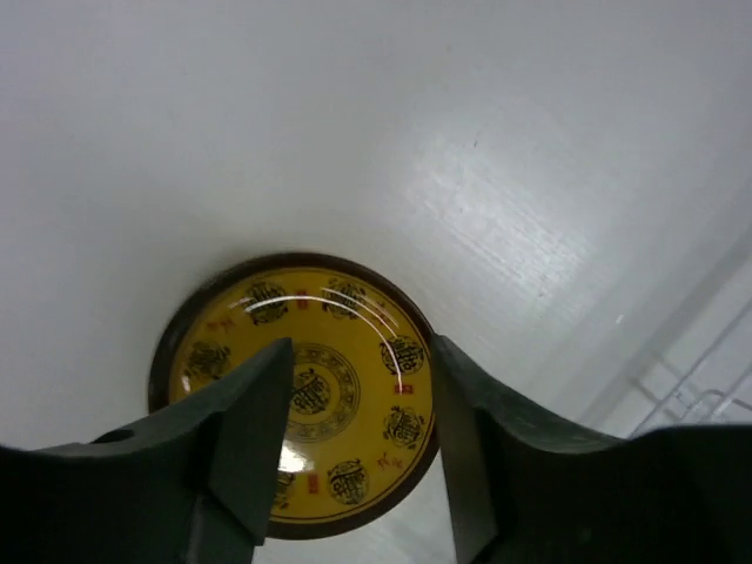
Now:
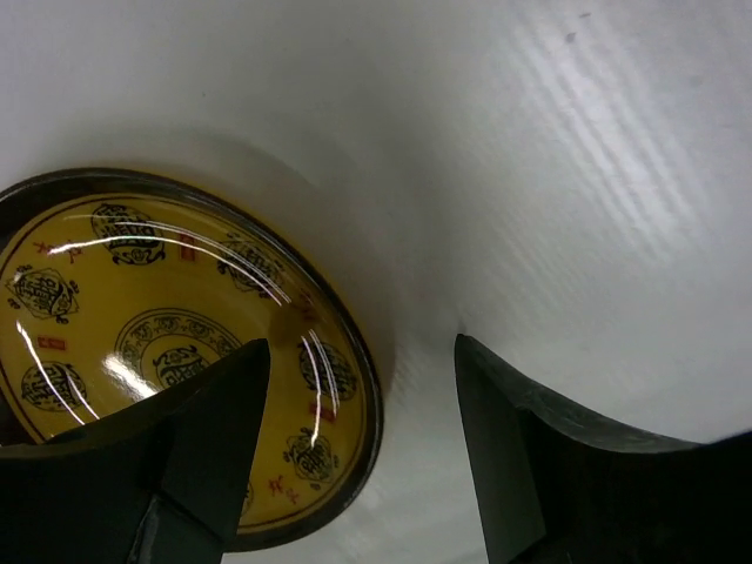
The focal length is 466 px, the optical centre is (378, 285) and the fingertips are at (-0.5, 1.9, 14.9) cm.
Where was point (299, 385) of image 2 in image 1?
[384, 375]
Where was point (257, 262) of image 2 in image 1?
[348, 294]
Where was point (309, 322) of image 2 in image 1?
[385, 324]
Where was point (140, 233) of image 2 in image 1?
[271, 298]
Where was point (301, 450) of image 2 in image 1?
[395, 425]
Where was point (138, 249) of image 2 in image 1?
[270, 311]
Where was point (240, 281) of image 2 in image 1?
[337, 312]
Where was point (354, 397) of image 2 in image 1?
[423, 365]
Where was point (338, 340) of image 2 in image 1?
[406, 328]
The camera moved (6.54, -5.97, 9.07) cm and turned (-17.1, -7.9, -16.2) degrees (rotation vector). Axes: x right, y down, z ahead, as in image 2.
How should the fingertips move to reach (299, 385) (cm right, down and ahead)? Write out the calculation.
In image 1: (384, 375)
Lens distortion: small
With the camera's turn undone = (384, 375) rotated by (17.1, 7.9, 16.2) degrees = (442, 244)
Disparity in x = 442 - 299 = 143 px
Pixels from centre = 442 - 378 = 64 px
Depth = (focal length * move right - pixels from centre * move ahead) / disparity = (466 * 6.54 - 64 * 9.07) / 143 = (3047.64 - 580.48) / 143 = 2467.16 / 143 = 17.3 cm
Right of the camera = (x - centre x) * depth / focal length = (299 - 378) * 17.3 / 466 = -2.9 cm
Down from the camera = (y - centre y) * depth / focal length = (385 - 285) * 17.3 / 466 = 3.7 cm
Offset = (right, down, depth) - fingertips = (-2.9, 3.7, 17.3) - (-0.5, 1.9, 14.9) = (-2.4, 1.8, 2.4) cm
Is that point where the fingertips would close? no
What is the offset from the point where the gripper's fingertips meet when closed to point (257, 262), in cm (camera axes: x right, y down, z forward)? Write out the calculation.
In image 1: (348, 294)
Lens distortion: small
With the camera's turn undone = (348, 294) rotated by (17.1, 7.9, 16.2) degrees = (431, 153)
Disparity in x = 431 - 257 = 174 px
Pixels from centre = 431 - 378 = 53 px
Depth = (focal length * move right - pixels from centre * move ahead) / disparity = (466 * 6.54 - 53 * 9.07) / 174 = (3047.64 - 480.71) / 174 = 2566.93 / 174 = 14.8 cm
Right of the camera = (x - centre x) * depth / focal length = (257 - 378) * 14.8 / 466 = -3.8 cm
Down from the camera = (y - centre y) * depth / focal length = (262 - 285) * 14.8 / 466 = -0.7 cm
Offset = (right, down, depth) - fingertips = (-3.8, -0.7, 14.8) - (-0.5, 1.9, 14.9) = (-3.3, -2.6, -0.1) cm
Is that point where the fingertips would close? no
